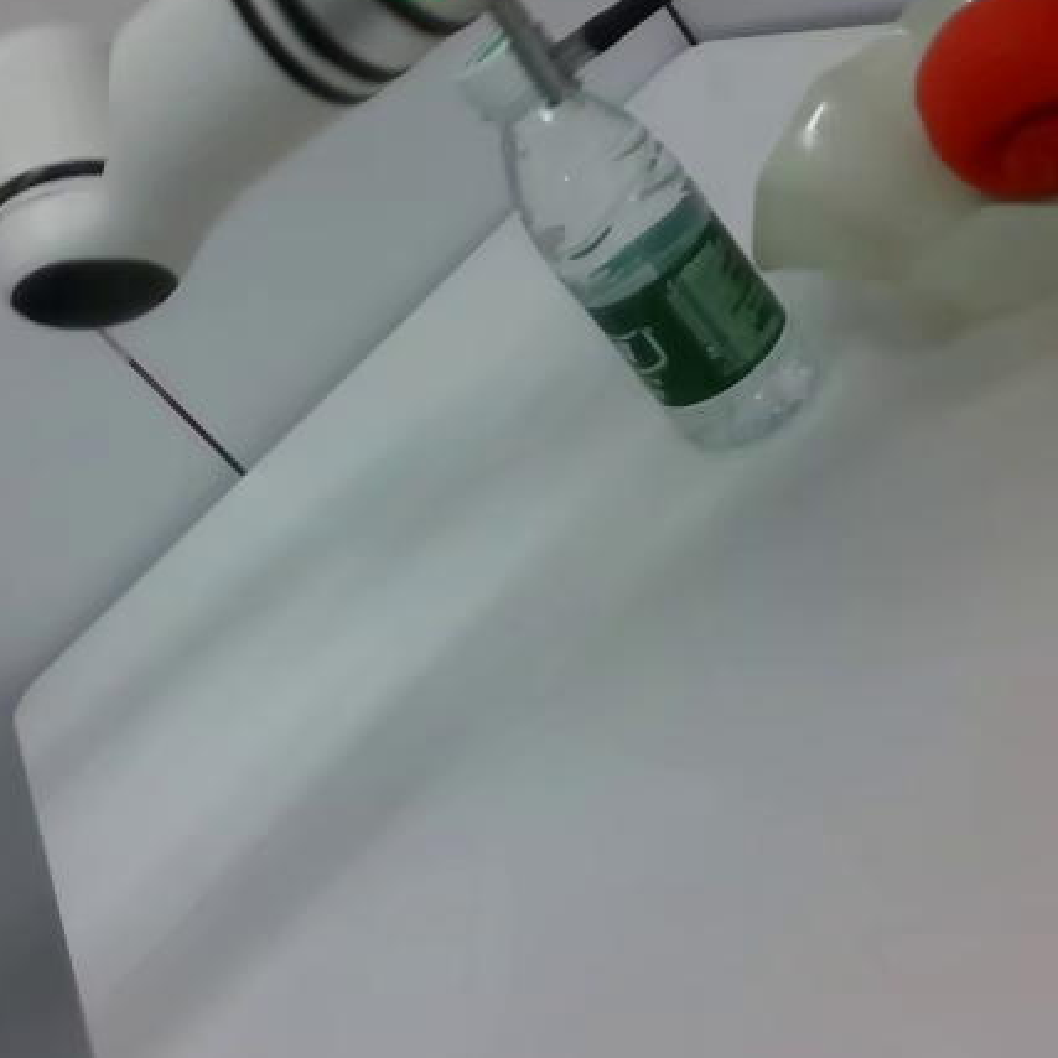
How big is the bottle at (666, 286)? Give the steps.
True span ≈ 18.1 cm
Edge pixels: (488, 42), (772, 430)
Span in pixels = √((772 − 488)² + (430 − 42)²) = 481 px
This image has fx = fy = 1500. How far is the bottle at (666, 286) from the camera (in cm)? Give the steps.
Depth = focal length × true span / span in pixels = 1500 × 18.1 / 481 = 56.4 cm
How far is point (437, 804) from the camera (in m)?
0.545
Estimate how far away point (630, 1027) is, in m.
0.408
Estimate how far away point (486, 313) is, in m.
0.878
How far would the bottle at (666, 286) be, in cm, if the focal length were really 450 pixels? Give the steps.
Depth = focal length × true span / span in pixels = 450 × 18.1 / 481 = 16.9 cm
